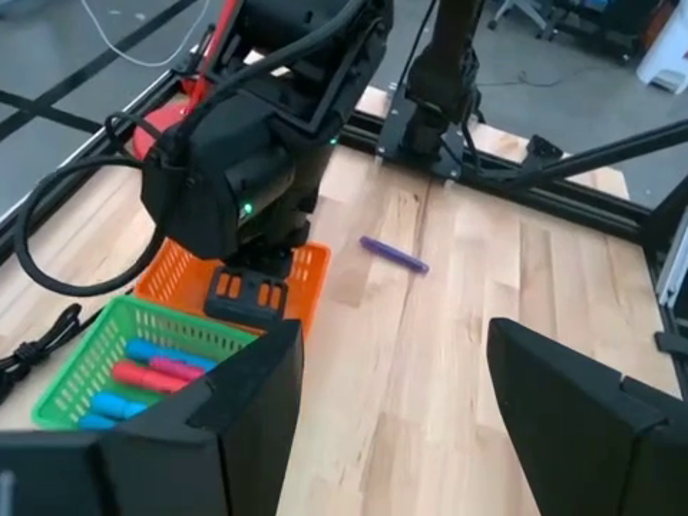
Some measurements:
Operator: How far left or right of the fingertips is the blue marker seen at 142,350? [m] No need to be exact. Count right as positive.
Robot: -0.20
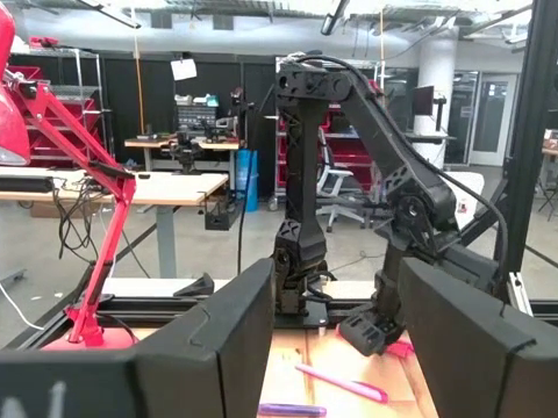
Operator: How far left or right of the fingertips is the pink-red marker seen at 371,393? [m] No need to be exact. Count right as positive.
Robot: 0.07
